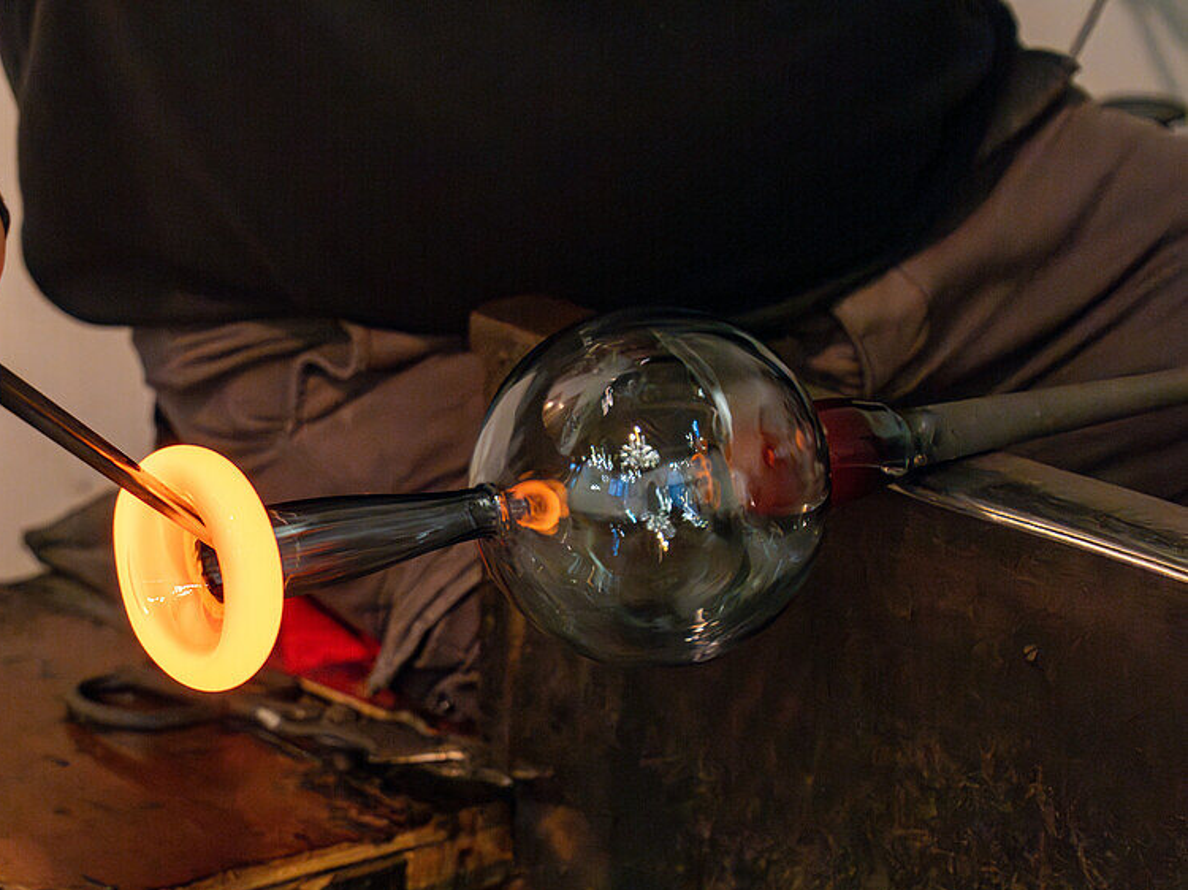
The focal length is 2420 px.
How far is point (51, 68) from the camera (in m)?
1.189
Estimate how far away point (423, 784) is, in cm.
121.0
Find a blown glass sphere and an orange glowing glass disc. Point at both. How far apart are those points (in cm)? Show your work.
Blown glass sphere: at (651, 485), depth ≈ 87.5 cm
Orange glowing glass disc: at (179, 585), depth ≈ 86.7 cm
Gap in the image plane ≈ 17.4 cm
Depth gap = 87.5 - 86.7 = 0.8 cm
Total distance = sqrt(gap in the image plane^2 + depth gap^2) = sqrt(17.4^2 + 0.8^2) = 17.4 cm
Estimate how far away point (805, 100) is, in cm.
113.4
